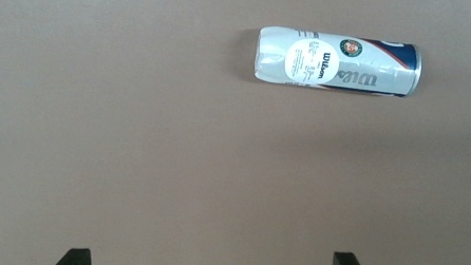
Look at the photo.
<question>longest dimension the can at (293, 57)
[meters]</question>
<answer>0.216</answer>
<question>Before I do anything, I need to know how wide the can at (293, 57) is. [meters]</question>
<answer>0.069</answer>
